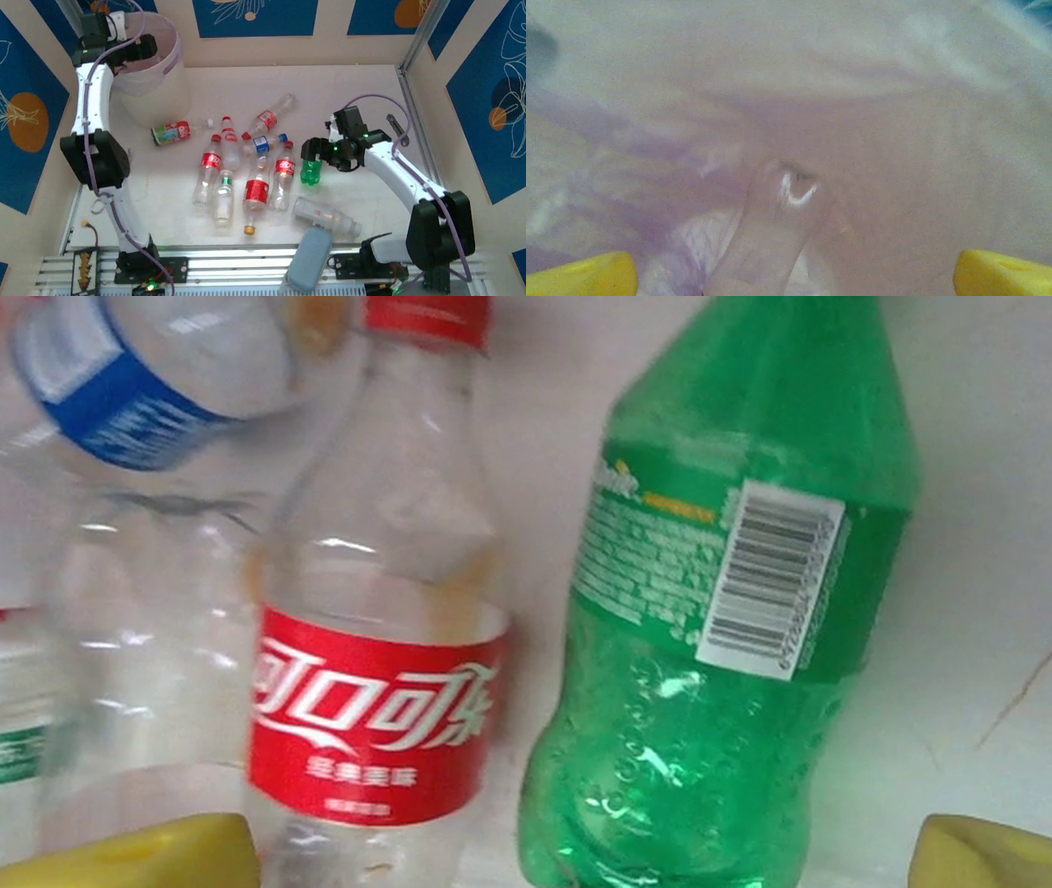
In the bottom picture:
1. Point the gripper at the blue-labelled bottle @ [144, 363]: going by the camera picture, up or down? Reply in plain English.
In the picture, up.
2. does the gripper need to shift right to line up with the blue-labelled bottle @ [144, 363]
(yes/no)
No
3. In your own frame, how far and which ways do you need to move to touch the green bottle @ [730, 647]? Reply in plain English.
2.4 centimetres to the right, 0.8 centimetres up and 3.8 centimetres forward in the gripper frame.
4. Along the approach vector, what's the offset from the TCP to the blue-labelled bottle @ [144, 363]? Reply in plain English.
That'd be 12.1 centimetres.
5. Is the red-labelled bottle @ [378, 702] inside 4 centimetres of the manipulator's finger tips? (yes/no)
No
